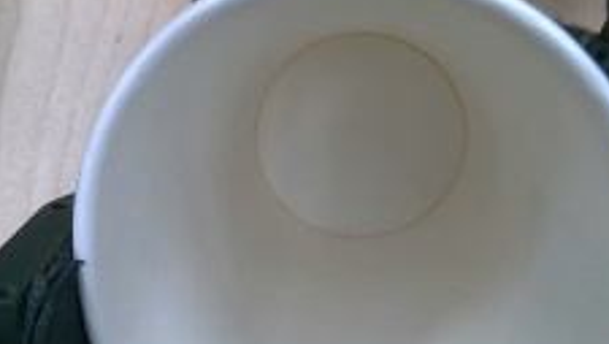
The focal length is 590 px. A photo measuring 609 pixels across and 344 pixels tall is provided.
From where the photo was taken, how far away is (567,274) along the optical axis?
0.255 ft

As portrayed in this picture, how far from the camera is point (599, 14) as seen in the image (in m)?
0.24

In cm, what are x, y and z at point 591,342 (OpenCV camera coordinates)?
(3.5, 2.1, 7.2)

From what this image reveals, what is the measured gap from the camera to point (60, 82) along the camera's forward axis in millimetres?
184

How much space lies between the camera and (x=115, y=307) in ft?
0.24

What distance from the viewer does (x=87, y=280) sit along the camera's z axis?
71mm

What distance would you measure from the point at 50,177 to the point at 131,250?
4.41 inches

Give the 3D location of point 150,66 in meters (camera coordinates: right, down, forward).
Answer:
(-0.017, -0.011, 0.064)

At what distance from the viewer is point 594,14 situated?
23.5 cm

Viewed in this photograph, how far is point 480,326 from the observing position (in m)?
0.09

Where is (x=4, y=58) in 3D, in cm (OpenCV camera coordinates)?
(-9.5, -3.6, 18.3)

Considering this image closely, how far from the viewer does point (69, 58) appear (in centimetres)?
18.7

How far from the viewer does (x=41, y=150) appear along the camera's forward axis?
177 mm
